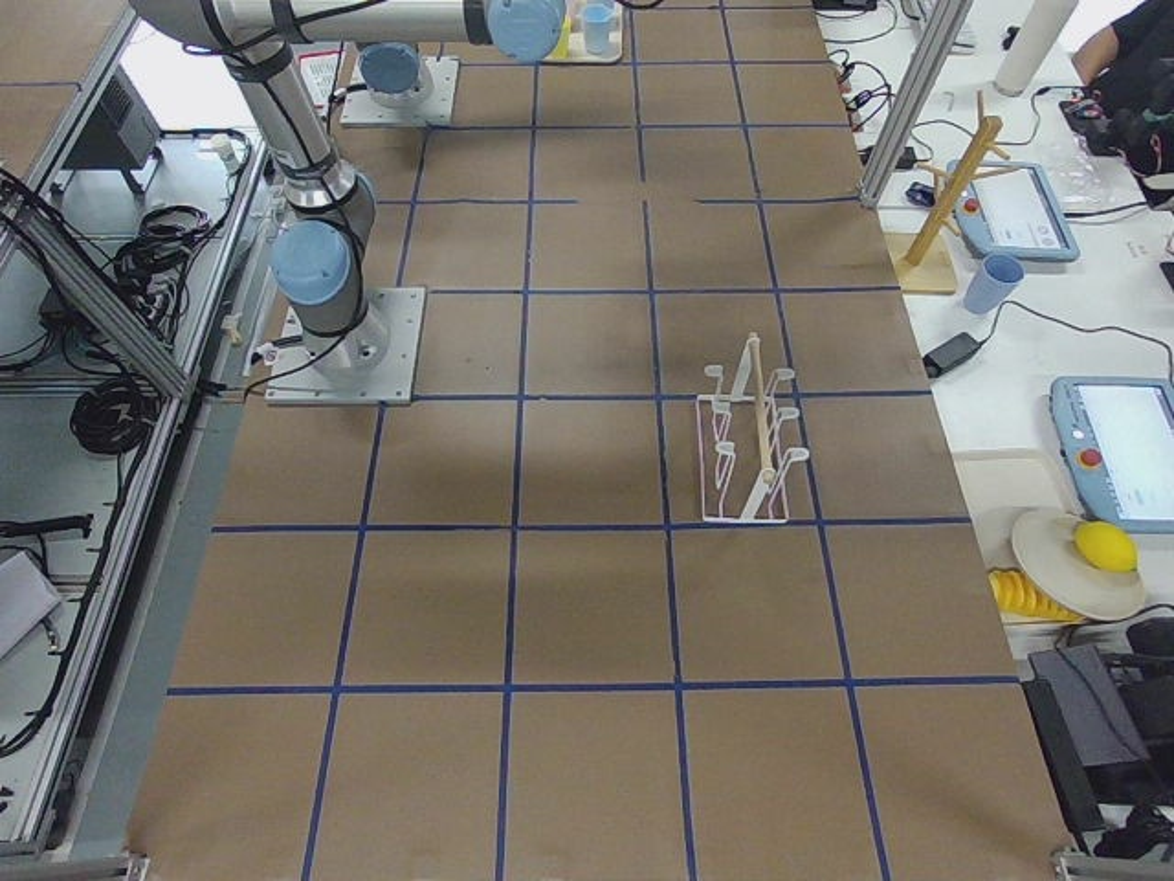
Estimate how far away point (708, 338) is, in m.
1.24
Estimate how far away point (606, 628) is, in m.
0.99
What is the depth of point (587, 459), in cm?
112.3
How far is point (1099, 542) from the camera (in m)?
1.04
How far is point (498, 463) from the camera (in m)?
1.12
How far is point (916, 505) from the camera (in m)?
1.07
